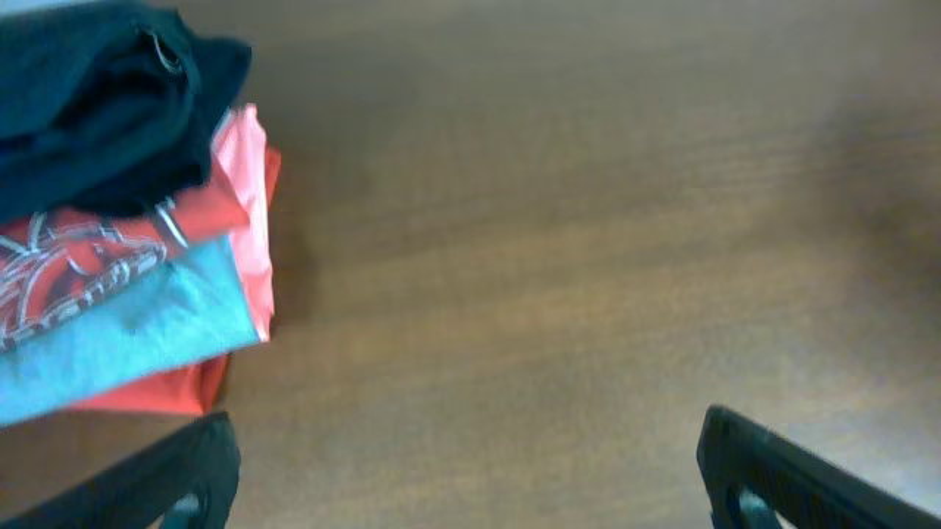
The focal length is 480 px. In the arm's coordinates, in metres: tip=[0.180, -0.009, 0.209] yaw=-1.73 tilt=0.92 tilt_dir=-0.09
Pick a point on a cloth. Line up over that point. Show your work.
Cloth: at (77, 254)
Going straight down, the gripper lands at: (498, 479)
Offset right in the picture ≈ -0.211 m
Offset up in the picture ≈ 0.099 m
Picture right, in the arm's axes = (cos(yaw), sin(yaw)) = (cos(-1.73), sin(-1.73)) = (-0.159, -0.987)
Picture up, in the arm's axes = (-sin(yaw), cos(yaw)) = (0.987, -0.159)
Move = offset right × picture right + offset up × picture up = -0.211 × (-0.159, -0.987) + 0.099 × (0.987, -0.159) = (0.131, 0.193) m
New position = tip + move = (0.180, -0.009) + (0.131, 0.193) = (0.311, 0.184) m
Length of the move = √(0.131² + 0.193²) = 0.233 m
Lined up already (within 0.02 m)? 0.233 ≥ 0.02, so no
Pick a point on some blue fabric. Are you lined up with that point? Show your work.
Blue fabric: at (174, 322)
Going straight down, the gripper lands at: (498, 479)
Offset right in the picture ≈ -0.191 m
Offset up in the picture ≈ 0.082 m
Picture right, in the arm's axes = (cos(yaw), sin(yaw)) = (cos(-1.73), sin(-1.73)) = (-0.159, -0.987)
Picture up, in the arm's axes = (-sin(yaw), cos(yaw)) = (0.987, -0.159)
Move = offset right × picture right + offset up × picture up = -0.191 × (-0.159, -0.987) + 0.082 × (0.987, -0.159) = (0.111, 0.175) m
New position = tip + move = (0.180, -0.009) + (0.111, 0.175) = (0.291, 0.166) m
Length of the move = √(0.111² + 0.175²) = 0.207 m
Lined up (within 0.02 m)? 0.207 ≥ 0.02, so no
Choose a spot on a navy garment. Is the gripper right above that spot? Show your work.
Navy garment: at (119, 87)
Going straight down, the gripper lands at: (498, 479)
Offset right in the picture ≈ -0.196 m
Offset up in the picture ≈ 0.183 m
Picture right, in the arm's axes = (cos(yaw), sin(yaw)) = (cos(-1.73), sin(-1.73)) = (-0.159, -0.987)
Picture up, in the arm's axes = (-sin(yaw), cos(yaw)) = (0.987, -0.159)
Move = offset right × picture right + offset up × picture up = -0.196 × (-0.159, -0.987) + 0.183 × (0.987, -0.159) = (0.212, 0.164) m
New position = tip + move = (0.180, -0.009) + (0.212, 0.164) = (0.392, 0.155) m
Length of the move = √(0.212² + 0.164²) = 0.268 m
Lined up (within 0.02 m)? 0.268 ≥ 0.02, so no
